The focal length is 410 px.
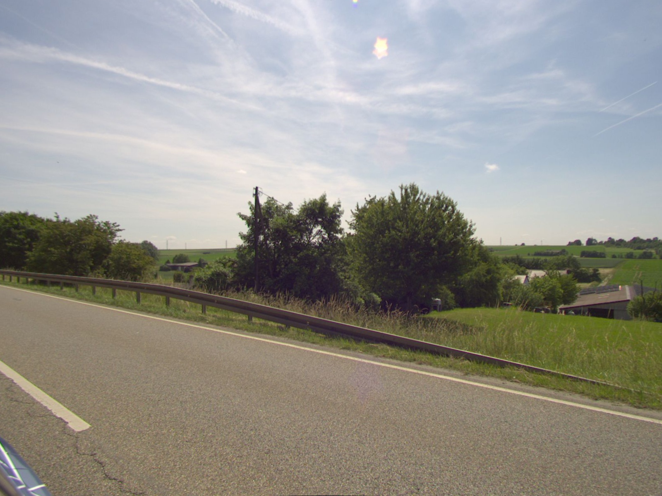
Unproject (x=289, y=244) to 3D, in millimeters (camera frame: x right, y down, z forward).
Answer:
(-3267, -247, 32365)

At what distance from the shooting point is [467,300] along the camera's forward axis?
67.7 m

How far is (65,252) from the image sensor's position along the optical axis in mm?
23585

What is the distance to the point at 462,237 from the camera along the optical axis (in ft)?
78.0

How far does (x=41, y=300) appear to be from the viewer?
15209mm

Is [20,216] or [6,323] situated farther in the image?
[20,216]

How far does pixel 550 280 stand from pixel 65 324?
7809cm

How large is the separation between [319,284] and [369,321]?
8076 mm

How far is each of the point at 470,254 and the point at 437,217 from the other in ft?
9.16

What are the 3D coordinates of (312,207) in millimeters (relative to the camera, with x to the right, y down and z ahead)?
(-1519, -3322, 34682)

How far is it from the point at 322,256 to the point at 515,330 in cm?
1694

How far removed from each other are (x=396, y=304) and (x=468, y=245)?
28574 mm

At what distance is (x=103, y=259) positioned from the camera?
24794 mm

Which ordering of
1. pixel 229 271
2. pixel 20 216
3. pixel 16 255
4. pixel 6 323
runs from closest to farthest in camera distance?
1. pixel 6 323
2. pixel 229 271
3. pixel 16 255
4. pixel 20 216

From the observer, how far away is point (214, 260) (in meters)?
34.4

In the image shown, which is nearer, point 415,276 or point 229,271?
point 415,276

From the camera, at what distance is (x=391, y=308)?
5042 cm

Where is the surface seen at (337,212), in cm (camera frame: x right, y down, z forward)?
(63, -302, 3588)

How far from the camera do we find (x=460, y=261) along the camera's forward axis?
76.8 feet

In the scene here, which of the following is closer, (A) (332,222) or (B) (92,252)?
(B) (92,252)

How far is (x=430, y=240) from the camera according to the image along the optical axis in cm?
2390

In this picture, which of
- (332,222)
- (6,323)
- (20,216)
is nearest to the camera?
(6,323)

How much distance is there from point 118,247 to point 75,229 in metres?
2.74
